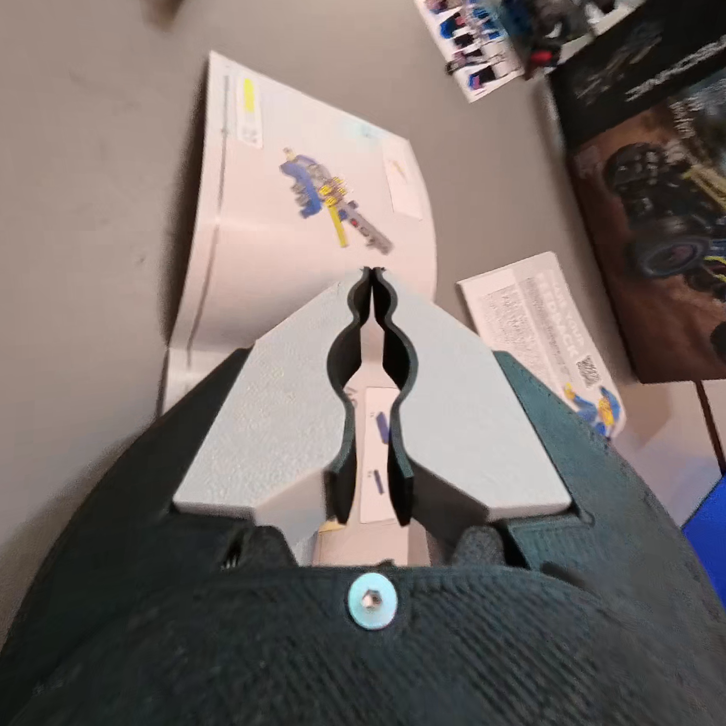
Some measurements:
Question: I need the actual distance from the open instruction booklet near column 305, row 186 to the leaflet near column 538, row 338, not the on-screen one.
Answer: 174mm.

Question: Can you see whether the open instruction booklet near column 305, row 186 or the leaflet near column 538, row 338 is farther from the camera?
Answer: The leaflet.

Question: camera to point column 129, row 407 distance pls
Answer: 143mm.

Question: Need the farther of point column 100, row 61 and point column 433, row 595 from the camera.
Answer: Point column 100, row 61.

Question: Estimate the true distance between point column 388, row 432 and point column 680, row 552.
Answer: 141mm.

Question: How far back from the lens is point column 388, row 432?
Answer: 198mm.

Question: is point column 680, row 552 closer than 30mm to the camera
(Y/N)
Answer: N.

